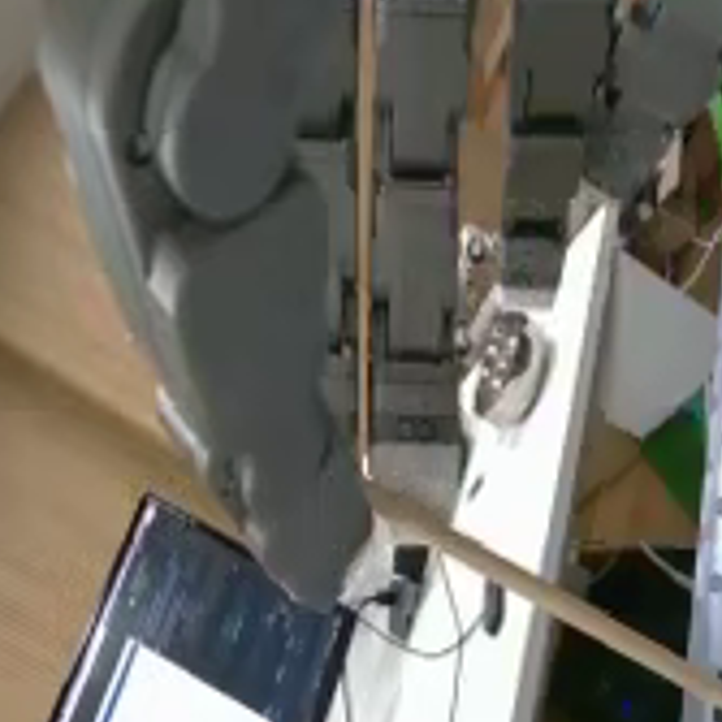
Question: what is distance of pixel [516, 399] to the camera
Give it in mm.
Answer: Estimated at 671 mm.

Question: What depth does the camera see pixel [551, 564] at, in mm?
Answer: It's about 528 mm away.

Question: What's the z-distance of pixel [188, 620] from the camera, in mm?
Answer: About 818 mm.

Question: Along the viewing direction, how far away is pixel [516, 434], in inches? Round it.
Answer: About 28 in from the camera.

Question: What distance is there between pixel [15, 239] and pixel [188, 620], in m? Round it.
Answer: Estimated: 2.13 m.

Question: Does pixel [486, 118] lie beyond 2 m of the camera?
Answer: Yes.

